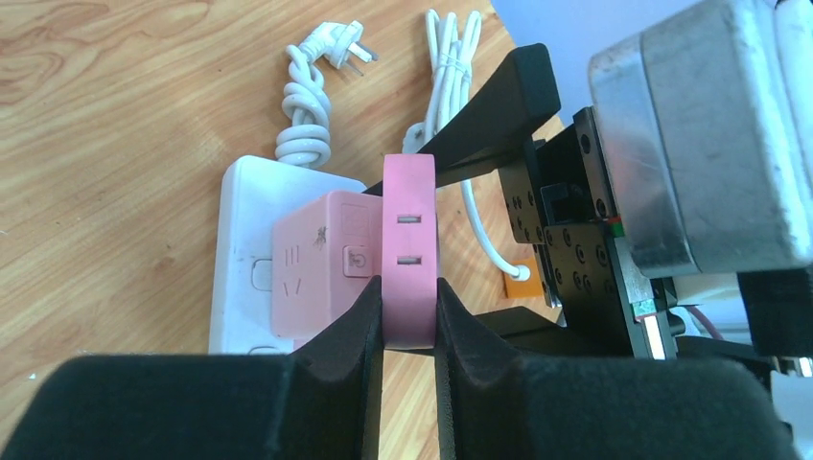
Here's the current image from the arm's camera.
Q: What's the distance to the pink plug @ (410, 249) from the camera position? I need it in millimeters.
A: The camera is 122 mm from the pink plug @ (410, 249).
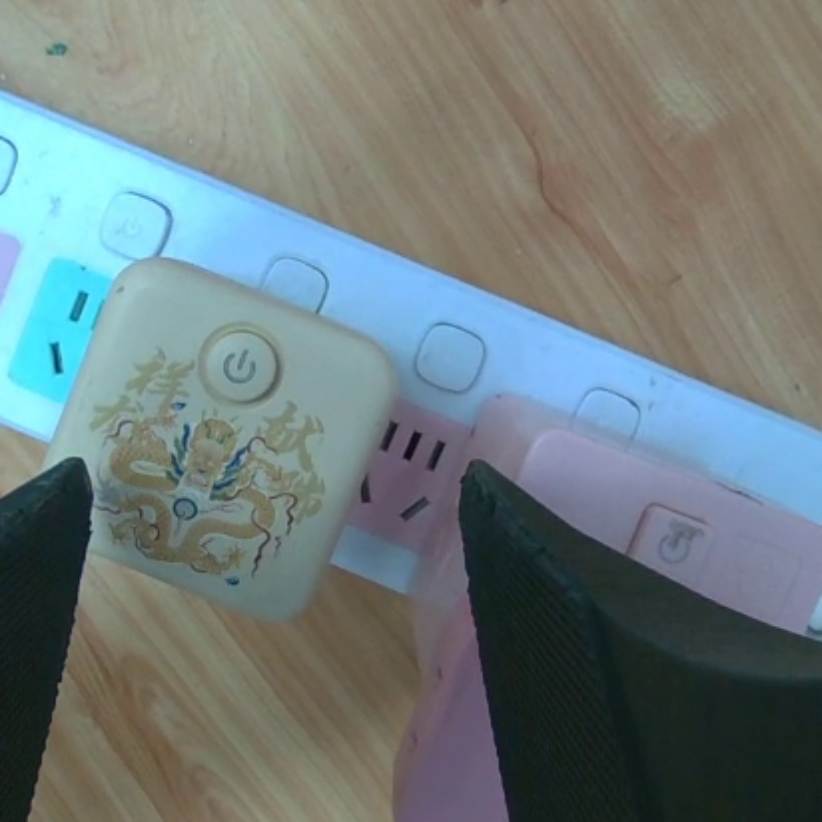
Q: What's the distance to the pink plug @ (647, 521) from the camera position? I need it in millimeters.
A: The camera is 151 mm from the pink plug @ (647, 521).
